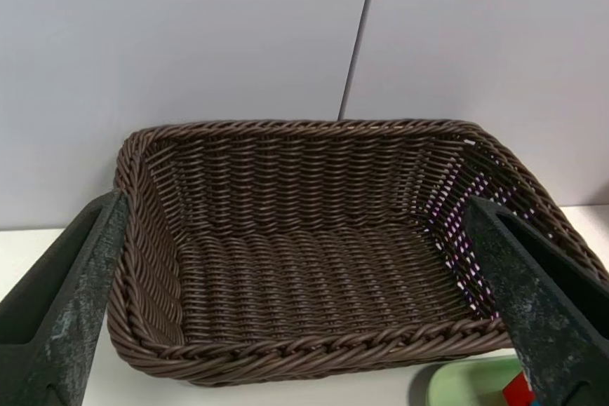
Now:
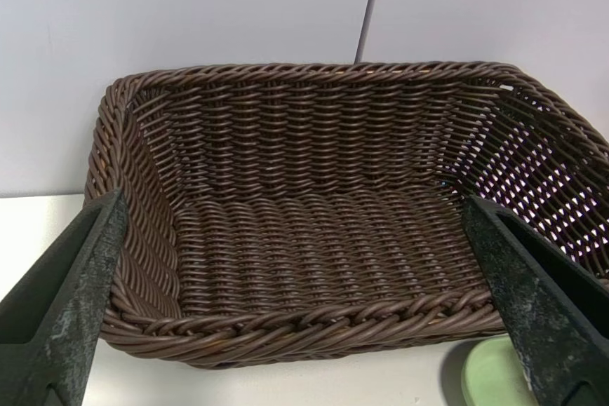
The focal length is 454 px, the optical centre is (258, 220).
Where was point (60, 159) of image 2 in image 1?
[76, 197]
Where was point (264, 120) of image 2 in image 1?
[259, 168]
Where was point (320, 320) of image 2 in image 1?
[302, 348]
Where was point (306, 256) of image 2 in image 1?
[293, 287]
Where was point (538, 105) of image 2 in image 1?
[495, 159]
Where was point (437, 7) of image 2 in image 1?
[408, 75]
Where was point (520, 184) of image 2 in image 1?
hidden
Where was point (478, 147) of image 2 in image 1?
[446, 192]
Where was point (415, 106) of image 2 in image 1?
[391, 156]
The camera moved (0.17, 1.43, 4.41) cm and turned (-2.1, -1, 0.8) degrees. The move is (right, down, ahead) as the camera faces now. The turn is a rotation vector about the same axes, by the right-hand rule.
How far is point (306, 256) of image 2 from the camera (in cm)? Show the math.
In image 1: (293, 287)
Lens distortion: small
With the camera's turn undone = (293, 287) rotated by (2.1, 1, -0.8) degrees = (302, 270)
Disparity in y = 270 − 256 = 14 px
Pixels from centre = 270 − 220 = 50 px
Depth = (focal length × move down − pixels from centre × move ahead) ÷ disparity = (454 × 1.43 − 50 × 4.41) ÷ 14 = (649.22 − 220.5) ÷ 14 = 428.72 ÷ 14 = 30.6 cm
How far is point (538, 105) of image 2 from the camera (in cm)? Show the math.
In image 1: (495, 159)
Lens distortion: small
With the camera's turn undone = (495, 159) rotated by (2.1, 1, -0.8) degrees = (506, 138)
Disparity in y = 138 − 105 = 33 px
Pixels from centre = 138 − 220 = -82 px
Depth = (focal length × move down − pixels from centre × move ahead) ÷ disparity = (454 × 1.43 − (-82) × 4.41) ÷ 33 = (649.22 − (-361.62)) ÷ 33 = 1010.84 ÷ 33 = 30.6 cm
